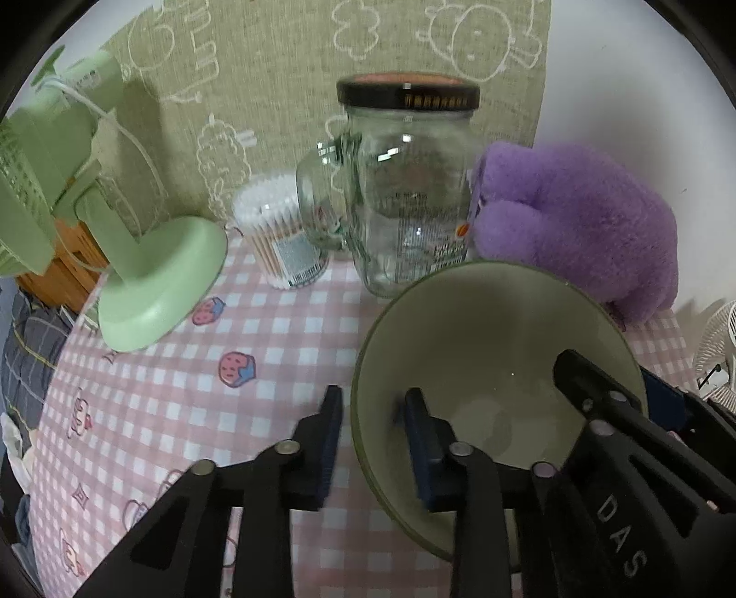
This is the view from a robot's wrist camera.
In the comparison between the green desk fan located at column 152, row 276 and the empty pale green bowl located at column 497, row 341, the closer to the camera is the empty pale green bowl.
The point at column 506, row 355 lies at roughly 13.7 cm from the camera.
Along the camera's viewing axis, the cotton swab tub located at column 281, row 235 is 16.7 cm out.
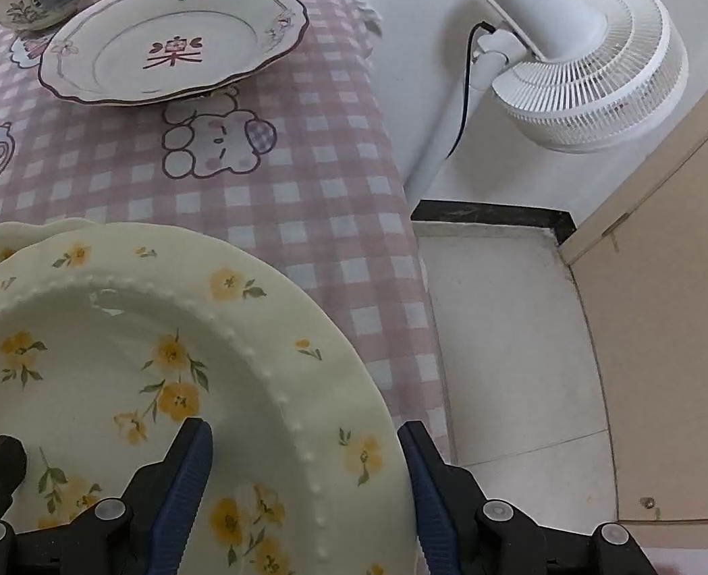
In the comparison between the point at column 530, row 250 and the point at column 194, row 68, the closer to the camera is the point at column 194, row 68.
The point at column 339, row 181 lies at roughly 20.9 cm from the camera.
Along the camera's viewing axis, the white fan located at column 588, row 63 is 37.1 cm out.
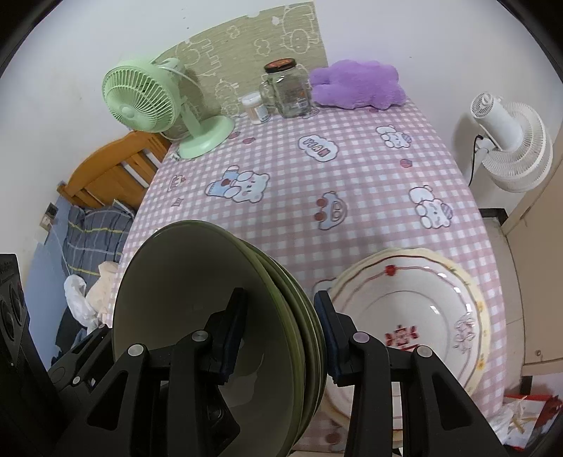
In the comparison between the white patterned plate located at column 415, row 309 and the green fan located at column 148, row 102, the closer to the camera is the white patterned plate.
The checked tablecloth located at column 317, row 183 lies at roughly 33.9 cm from the camera.
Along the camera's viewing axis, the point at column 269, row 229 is 32.2 cm out.
